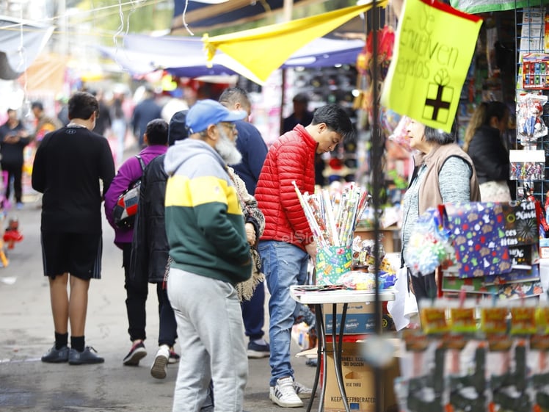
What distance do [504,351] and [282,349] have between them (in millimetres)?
4320

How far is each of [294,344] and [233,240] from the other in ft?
26.4

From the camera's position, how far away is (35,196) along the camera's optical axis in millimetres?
41734

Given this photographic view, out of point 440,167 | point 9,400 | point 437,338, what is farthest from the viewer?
point 9,400

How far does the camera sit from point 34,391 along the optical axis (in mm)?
13513

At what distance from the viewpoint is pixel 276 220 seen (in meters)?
12.3

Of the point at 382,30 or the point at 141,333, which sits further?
the point at 382,30

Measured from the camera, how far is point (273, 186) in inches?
484

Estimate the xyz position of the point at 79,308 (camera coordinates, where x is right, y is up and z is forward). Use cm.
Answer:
(-161, -84, 1509)

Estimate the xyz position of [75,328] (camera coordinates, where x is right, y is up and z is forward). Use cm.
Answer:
(-165, -102, 1517)

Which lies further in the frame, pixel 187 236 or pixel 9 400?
pixel 9 400

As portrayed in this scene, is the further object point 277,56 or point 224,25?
point 224,25

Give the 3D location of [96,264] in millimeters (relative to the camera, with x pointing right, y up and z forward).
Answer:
(-1467, -478, 15098)

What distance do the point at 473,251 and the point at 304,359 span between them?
21.6 feet

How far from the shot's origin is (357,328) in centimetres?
1181

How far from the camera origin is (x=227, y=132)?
9602 millimetres

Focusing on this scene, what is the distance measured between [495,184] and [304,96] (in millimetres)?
8156

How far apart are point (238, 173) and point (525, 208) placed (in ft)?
18.8

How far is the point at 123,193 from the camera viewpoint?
14363 mm

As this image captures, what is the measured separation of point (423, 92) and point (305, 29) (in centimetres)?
259

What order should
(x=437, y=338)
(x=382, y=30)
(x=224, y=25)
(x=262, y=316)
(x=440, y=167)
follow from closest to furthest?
(x=437, y=338) < (x=440, y=167) < (x=262, y=316) < (x=382, y=30) < (x=224, y=25)

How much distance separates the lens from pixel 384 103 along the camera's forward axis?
843cm

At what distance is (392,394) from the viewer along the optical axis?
1198 centimetres
